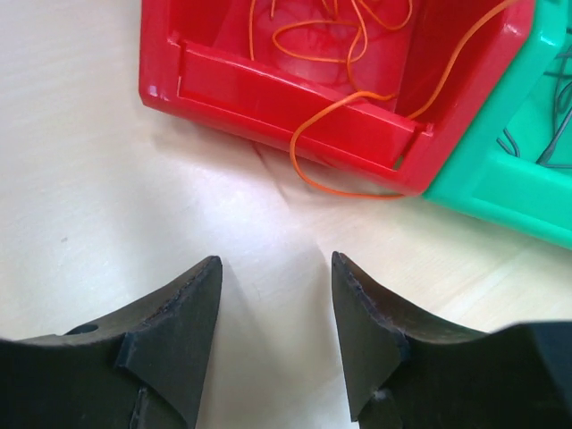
Between the point at column 287, row 197 and the point at column 18, row 118, what's the distance, in meters?
0.124

Between the point at column 367, row 305 and the point at column 495, row 87, what's the distance, in meters?
0.091

Between the point at column 32, row 65 and the point at column 166, row 119, what's the distance, in meters?
0.064

What's the difference between how far the point at column 287, row 197 is and how far the point at column 495, row 87 is from the camera, in meters?
0.045

What is the depth value of the point at column 32, row 65, in meters?
0.160

